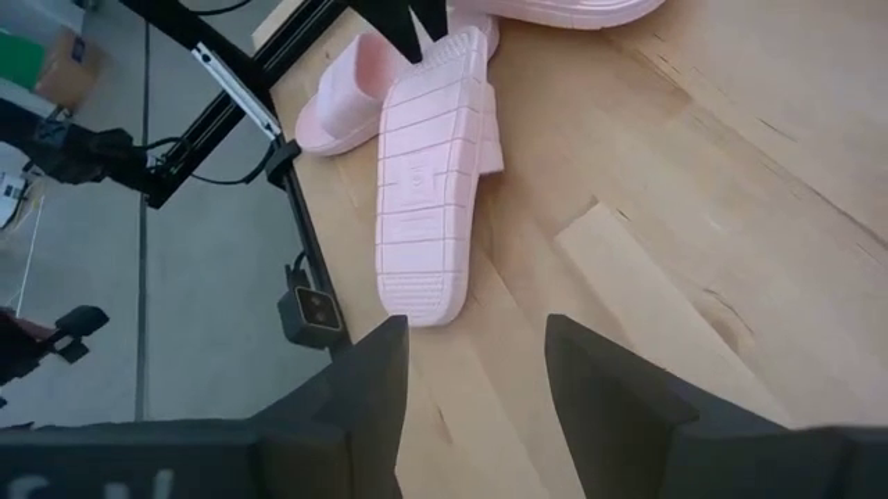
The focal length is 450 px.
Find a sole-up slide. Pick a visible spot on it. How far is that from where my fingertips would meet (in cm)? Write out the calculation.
Where the fingertips would meet: at (481, 330), depth ≈ 10.9 cm
Sole-up slide: at (439, 130), depth ≈ 35.9 cm
Forward = object depth - fingertip depth = 35.9 - 10.9 = 25.0 cm
Right of the fingertips ≈ -0.9 cm
Down from the fingertips ≈ -11.6 cm
Total distance = √(forward² + right² + down²) = √(25.0² + (-0.9)² + (-11.6)²) = 27.6 cm
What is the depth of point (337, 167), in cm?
51.4
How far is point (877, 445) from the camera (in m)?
0.035
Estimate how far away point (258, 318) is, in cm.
188.1
